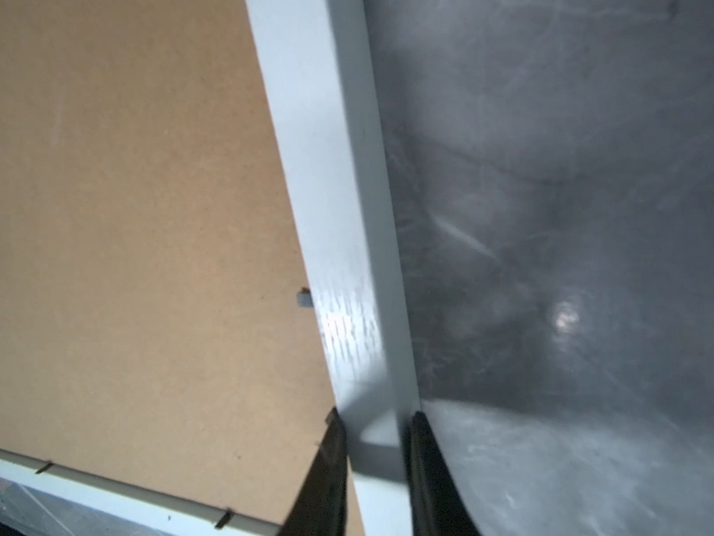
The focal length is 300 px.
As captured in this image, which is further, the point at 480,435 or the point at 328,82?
the point at 480,435

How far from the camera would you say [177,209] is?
0.349 ft

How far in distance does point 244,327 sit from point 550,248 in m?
0.10

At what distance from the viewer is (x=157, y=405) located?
0.478 feet

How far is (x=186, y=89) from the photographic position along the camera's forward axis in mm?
93

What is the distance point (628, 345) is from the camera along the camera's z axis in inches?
3.01

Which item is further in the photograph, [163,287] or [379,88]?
[163,287]

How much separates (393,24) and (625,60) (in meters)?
0.05

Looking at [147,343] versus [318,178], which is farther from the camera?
[147,343]

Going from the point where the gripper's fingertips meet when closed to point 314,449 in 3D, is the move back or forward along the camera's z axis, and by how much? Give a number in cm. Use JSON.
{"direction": "forward", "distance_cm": 2.6}

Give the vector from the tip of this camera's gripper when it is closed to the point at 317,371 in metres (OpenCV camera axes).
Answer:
(-0.019, -0.013, 0.015)

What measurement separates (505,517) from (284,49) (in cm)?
15.5

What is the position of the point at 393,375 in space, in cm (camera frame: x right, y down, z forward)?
(1.0, 2.8, 8.2)

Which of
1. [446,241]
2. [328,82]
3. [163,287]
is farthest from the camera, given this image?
[163,287]

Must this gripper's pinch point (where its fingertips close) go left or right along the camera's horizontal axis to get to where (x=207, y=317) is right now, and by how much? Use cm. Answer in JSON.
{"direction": "left", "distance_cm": 6.1}

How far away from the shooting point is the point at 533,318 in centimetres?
8.4

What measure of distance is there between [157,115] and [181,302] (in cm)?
6.2

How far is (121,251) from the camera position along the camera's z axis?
11.9 cm

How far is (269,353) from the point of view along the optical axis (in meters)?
0.11

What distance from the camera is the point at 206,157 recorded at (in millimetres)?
98

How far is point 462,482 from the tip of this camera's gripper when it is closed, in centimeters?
4.6

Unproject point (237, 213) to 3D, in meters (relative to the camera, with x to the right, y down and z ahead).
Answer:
(-0.039, -0.017, 0.101)

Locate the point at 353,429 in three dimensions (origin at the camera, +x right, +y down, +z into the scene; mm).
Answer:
(-1, 44, 88)

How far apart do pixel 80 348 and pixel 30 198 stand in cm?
6.6

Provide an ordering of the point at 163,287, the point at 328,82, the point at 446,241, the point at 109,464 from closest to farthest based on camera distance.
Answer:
the point at 328,82, the point at 446,241, the point at 163,287, the point at 109,464

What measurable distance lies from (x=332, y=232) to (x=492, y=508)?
4.45 inches

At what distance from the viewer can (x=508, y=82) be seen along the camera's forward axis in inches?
2.72
